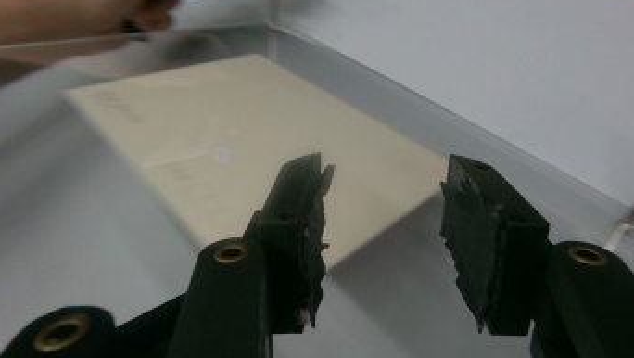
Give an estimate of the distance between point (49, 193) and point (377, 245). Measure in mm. 265 millimetres
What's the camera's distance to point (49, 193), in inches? 12.9 inches
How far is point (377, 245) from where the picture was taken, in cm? 22.8 centimetres
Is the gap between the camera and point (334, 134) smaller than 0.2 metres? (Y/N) N
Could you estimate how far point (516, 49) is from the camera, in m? 0.282 metres
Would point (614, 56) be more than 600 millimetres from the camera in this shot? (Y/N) N
